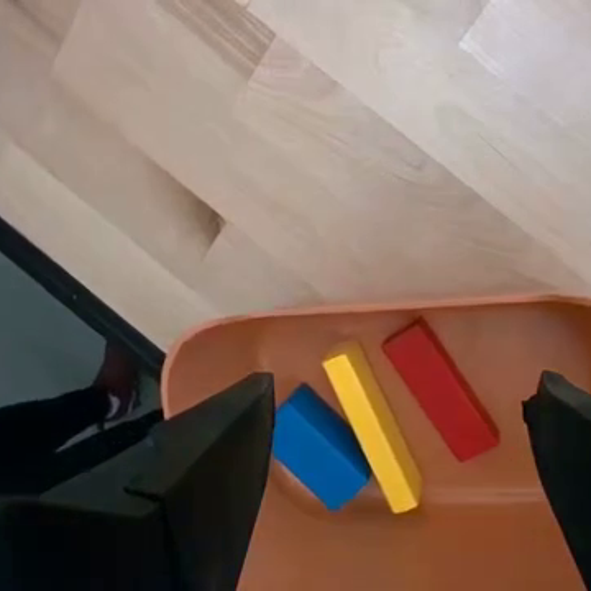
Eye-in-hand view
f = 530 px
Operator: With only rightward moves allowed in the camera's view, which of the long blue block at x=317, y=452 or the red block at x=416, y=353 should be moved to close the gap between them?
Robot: the long blue block
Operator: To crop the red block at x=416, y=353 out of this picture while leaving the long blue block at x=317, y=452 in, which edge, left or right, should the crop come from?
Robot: right
